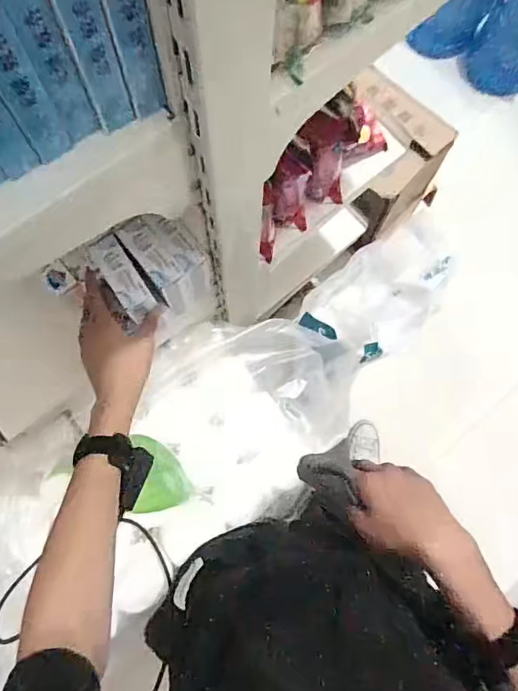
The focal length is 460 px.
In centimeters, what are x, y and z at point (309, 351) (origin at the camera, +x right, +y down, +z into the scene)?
(8.3, 0.9, 76.2)

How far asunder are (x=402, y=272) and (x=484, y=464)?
1.157m

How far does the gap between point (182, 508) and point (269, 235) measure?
41.4 centimetres

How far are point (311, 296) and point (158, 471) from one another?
422 millimetres

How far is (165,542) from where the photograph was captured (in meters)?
0.628

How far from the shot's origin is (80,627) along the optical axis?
373 mm

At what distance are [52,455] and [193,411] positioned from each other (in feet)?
0.681

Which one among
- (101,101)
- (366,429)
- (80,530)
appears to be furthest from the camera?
(366,429)

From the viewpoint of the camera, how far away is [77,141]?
1.080 feet

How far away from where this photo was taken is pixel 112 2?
26.0cm

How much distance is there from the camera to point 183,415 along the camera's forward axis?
2.337 ft

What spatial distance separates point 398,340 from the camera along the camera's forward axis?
2.831 feet

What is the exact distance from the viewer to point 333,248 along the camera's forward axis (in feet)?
3.383

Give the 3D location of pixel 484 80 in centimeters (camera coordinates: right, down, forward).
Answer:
(72.5, -85.5, 148.7)

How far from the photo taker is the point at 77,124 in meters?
0.319

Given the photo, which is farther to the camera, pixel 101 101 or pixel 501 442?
pixel 501 442

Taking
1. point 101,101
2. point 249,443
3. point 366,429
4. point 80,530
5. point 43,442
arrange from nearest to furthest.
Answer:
point 101,101, point 80,530, point 43,442, point 249,443, point 366,429

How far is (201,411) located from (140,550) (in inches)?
8.32

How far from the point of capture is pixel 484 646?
0.355 m

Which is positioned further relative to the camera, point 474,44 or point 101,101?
point 474,44

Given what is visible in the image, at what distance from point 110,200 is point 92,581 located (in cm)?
32.5

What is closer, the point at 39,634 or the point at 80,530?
the point at 39,634

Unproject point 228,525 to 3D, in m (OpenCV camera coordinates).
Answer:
(-0.043, 0.253, 0.648)
